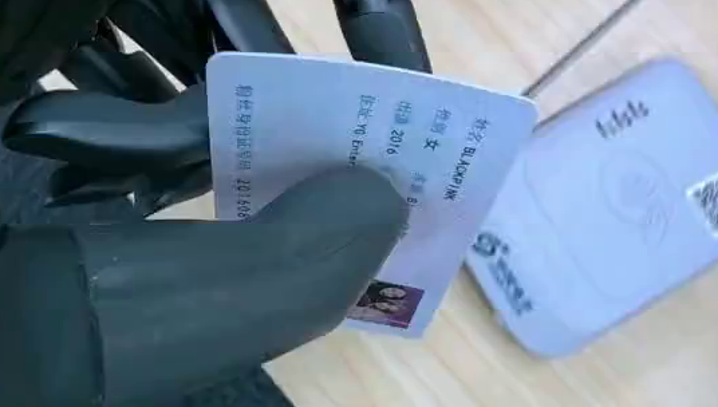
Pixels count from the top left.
### So how far is pixel <657, 387> from the sensor at pixel <626, 208>?
1) 5 cm
2) 8 cm
2

### I want to know how far the sensor at pixel <626, 208> is from the camera.
1) 67 cm
2) 22 cm
3) 13 cm
4) 39 cm
2

### Can you estimate how far pixel <665, 146> is from pixel <575, 20>?
1) 13 cm
2) 8 cm
3) 5 cm
2

### distance camera pixel <665, 146>
1) 134 cm
2) 23 cm
3) 74 cm
4) 41 cm
2

### When you look at this picture and think about how far things are from the camera, which would you say is nearer, pixel <307, 4> or pixel <683, 272>?
1) pixel <307, 4>
2) pixel <683, 272>
2

